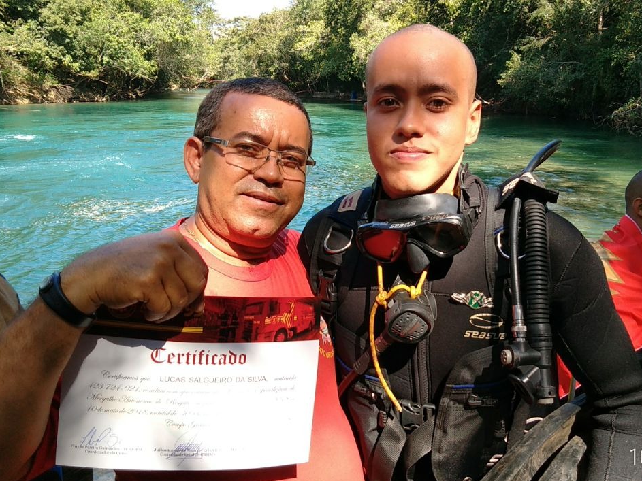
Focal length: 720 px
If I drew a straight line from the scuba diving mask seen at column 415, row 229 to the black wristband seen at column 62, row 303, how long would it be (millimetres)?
450 mm.

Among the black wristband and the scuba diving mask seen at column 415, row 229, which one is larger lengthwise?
The scuba diving mask.

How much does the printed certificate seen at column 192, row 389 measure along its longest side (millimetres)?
304 mm.

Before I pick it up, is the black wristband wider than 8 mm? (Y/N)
Y.

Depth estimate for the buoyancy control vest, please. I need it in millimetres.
1007 mm.

